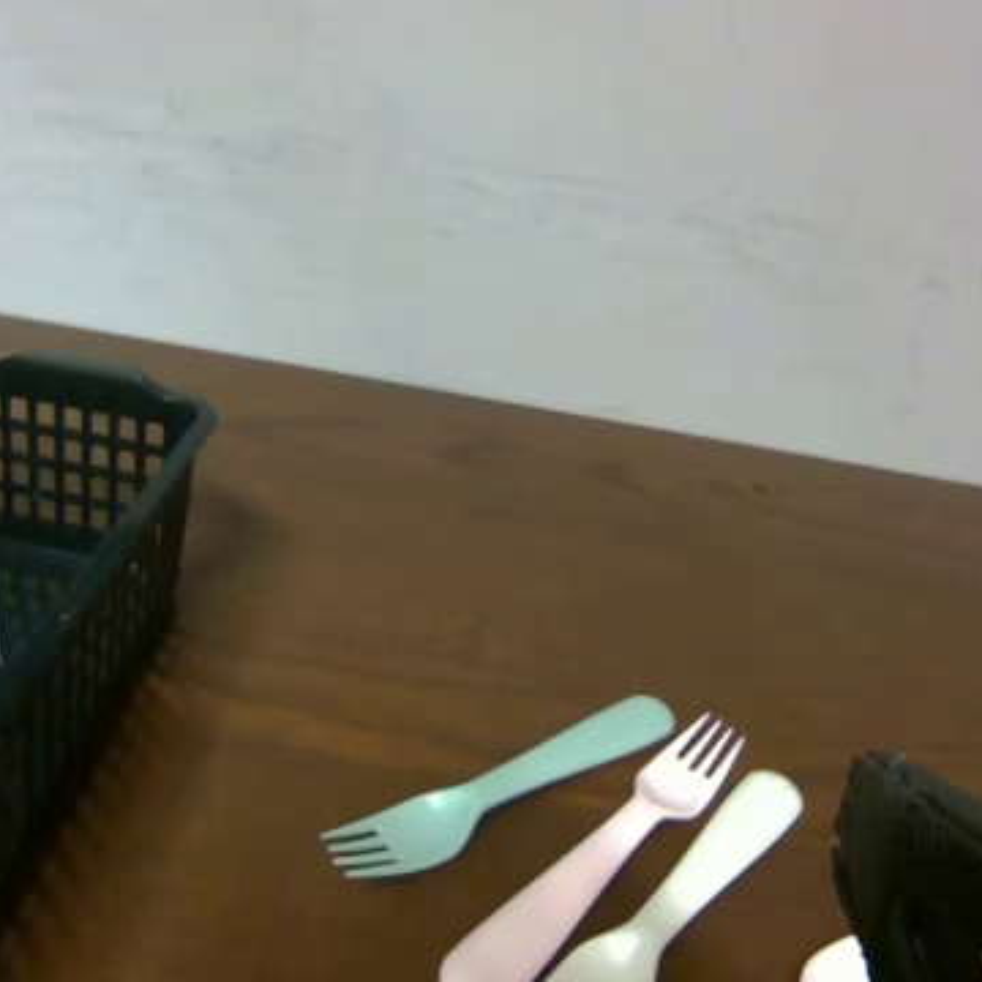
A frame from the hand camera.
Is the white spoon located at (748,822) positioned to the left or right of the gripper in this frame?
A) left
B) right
B
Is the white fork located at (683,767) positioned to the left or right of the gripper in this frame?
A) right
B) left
A
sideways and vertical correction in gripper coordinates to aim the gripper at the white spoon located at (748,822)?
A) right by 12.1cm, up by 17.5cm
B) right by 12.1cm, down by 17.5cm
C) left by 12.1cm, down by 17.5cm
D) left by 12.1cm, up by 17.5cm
B
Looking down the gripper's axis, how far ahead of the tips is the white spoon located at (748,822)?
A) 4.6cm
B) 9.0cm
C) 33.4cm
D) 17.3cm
D
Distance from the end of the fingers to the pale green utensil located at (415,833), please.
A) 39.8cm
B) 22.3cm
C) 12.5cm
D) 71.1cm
B
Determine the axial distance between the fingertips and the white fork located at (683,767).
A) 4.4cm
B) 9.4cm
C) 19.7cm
C
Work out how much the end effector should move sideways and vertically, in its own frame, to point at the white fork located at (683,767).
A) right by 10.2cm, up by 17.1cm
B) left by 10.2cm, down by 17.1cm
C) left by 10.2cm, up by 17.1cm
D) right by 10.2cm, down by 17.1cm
D
